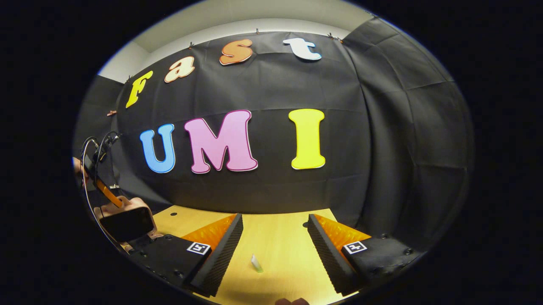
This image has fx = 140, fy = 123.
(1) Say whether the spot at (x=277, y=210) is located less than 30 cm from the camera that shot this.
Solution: no
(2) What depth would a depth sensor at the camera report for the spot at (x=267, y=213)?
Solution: 69.5 cm
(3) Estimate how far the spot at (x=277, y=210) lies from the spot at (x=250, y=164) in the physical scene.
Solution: 32.9 cm
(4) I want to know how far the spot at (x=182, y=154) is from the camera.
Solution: 61.2 cm
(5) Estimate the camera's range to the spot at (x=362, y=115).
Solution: 58.8 cm
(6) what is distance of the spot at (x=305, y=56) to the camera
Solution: 54.2 cm
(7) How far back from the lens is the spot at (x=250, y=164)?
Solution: 61.2 cm
